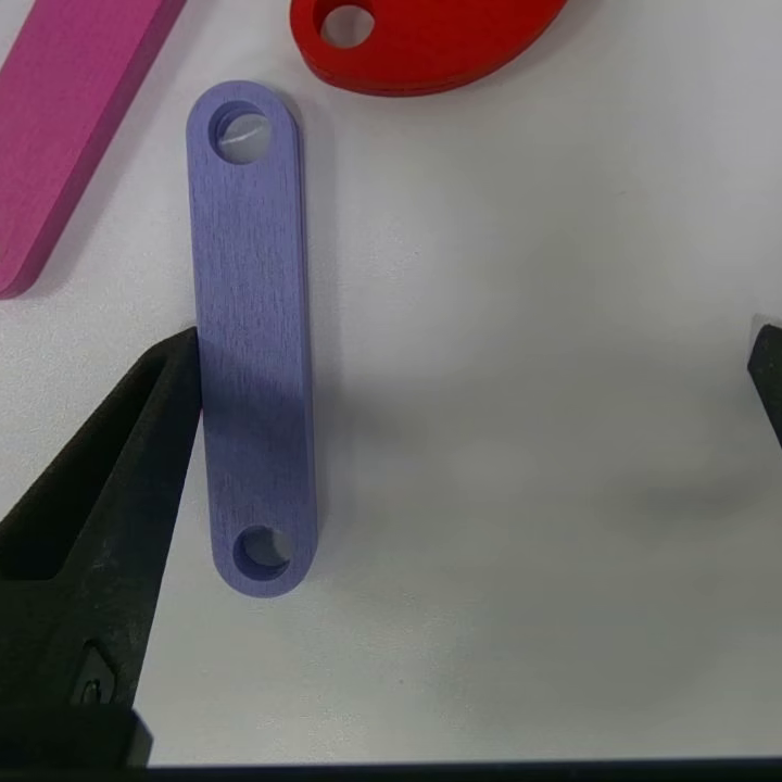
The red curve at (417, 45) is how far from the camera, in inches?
Its depth is about 4.5 inches.
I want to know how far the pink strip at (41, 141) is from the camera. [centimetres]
11.5 centimetres.
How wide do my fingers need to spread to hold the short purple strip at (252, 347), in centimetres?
I'd estimate 2.0 centimetres.
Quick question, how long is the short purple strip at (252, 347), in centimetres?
Looks like 8.8 centimetres.
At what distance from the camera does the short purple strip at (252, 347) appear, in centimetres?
It's 12.0 centimetres away.
